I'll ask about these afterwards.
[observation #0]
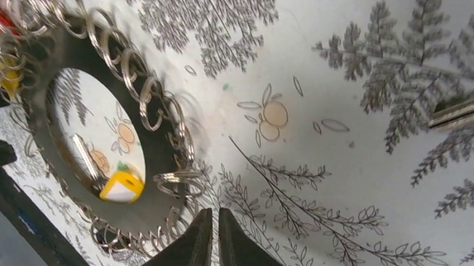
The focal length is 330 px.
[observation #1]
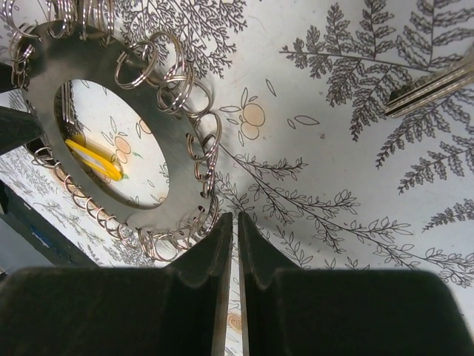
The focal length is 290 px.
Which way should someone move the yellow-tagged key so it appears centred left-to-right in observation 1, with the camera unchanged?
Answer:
Right
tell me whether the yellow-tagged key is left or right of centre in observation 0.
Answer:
Left
